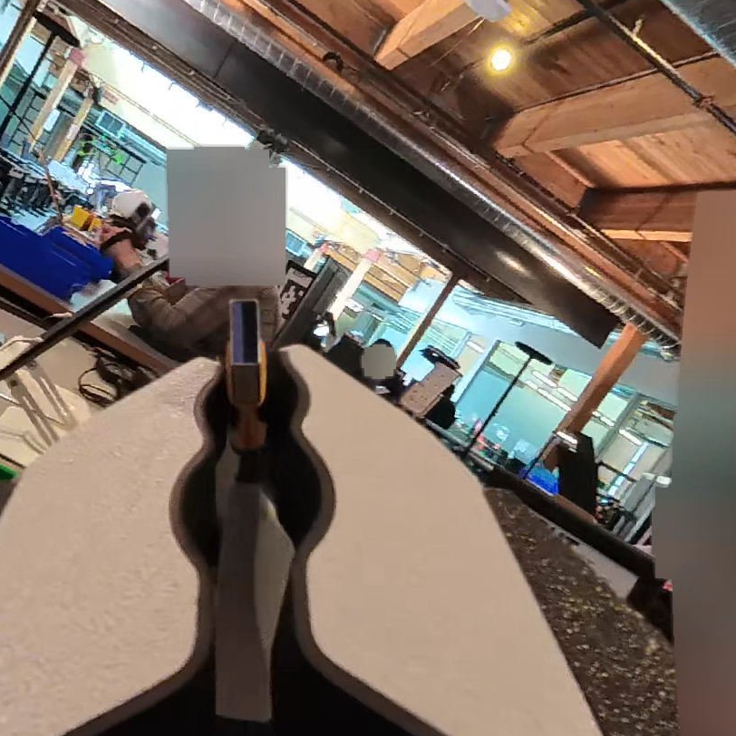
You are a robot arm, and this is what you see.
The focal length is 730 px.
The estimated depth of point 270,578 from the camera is 13.3 cm.
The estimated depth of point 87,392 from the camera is 142.1 cm.
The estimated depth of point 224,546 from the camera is 12.9 cm.
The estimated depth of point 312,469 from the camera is 9.7 cm.
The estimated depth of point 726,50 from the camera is 287.1 cm.
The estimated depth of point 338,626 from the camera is 7.4 cm.
